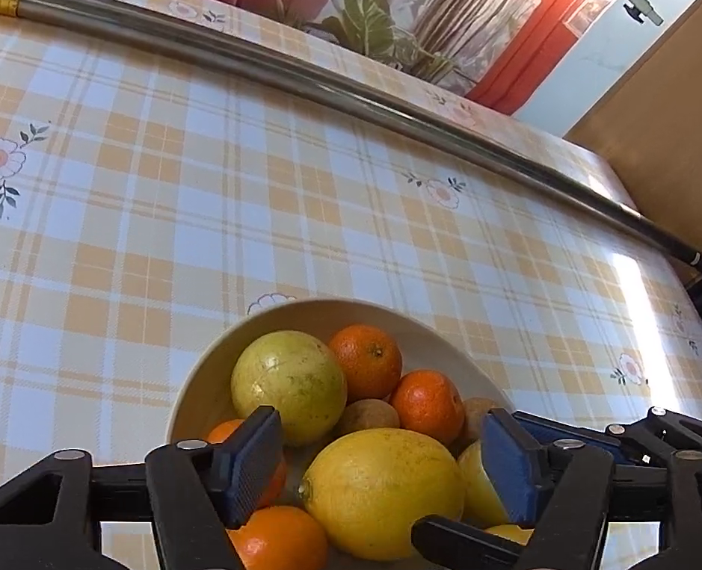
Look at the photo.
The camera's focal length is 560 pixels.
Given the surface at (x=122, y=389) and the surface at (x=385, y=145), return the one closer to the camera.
The surface at (x=122, y=389) is nearer the lens.
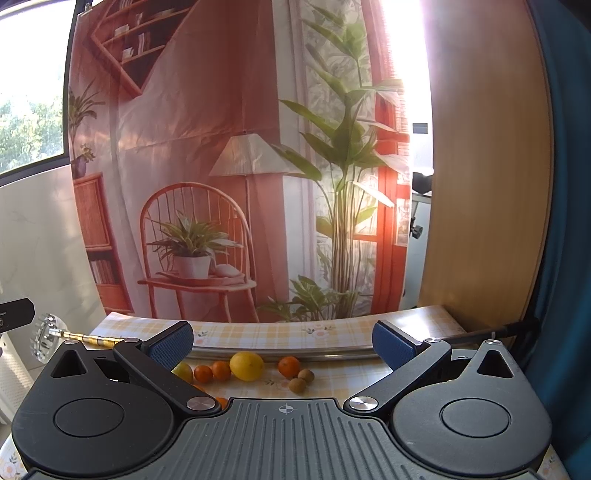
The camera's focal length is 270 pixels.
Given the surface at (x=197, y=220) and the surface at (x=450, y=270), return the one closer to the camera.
The surface at (x=450, y=270) is nearer the lens.
